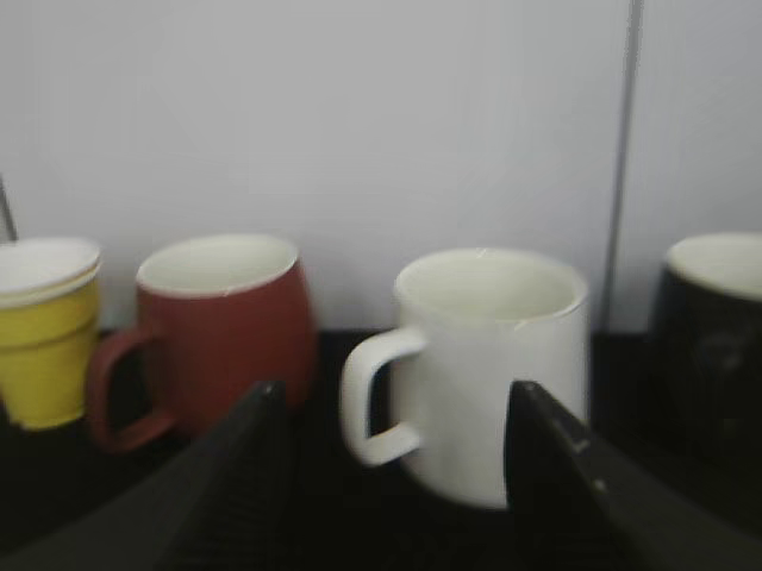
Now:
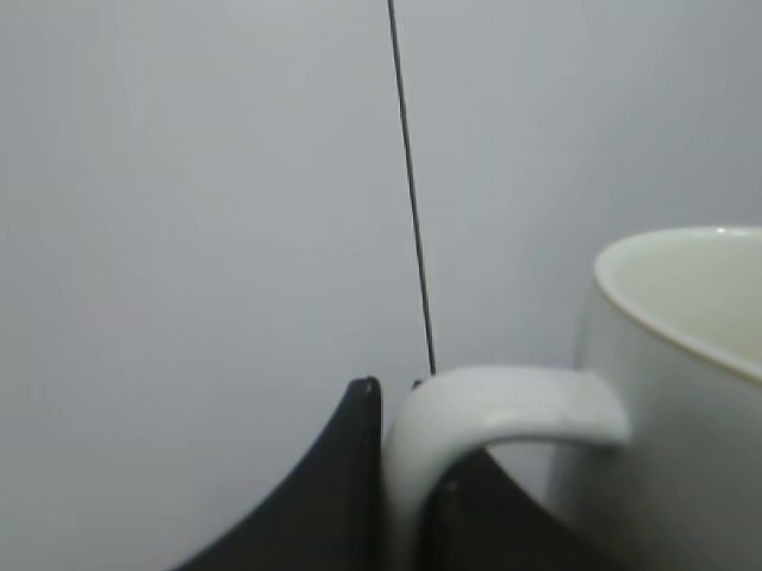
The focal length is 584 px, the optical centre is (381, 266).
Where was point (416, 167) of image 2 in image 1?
out of view
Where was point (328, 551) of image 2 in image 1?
on the gripper
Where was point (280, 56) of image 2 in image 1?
out of view
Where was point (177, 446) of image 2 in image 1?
[311, 49]
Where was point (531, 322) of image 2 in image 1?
out of view
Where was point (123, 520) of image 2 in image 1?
[246, 128]
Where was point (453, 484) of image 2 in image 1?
on the gripper
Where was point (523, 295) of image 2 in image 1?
out of view
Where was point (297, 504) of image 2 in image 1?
on the gripper
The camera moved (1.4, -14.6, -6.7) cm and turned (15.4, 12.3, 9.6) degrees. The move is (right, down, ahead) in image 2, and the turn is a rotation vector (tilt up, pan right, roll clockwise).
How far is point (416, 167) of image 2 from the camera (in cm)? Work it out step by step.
Same point in image 1: out of view, so can't triangulate
Depth ~ 42.1 cm
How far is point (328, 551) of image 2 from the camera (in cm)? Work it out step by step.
Same point in image 1: it moves with the camera, so can't triangulate
Depth ~ 6.3 cm
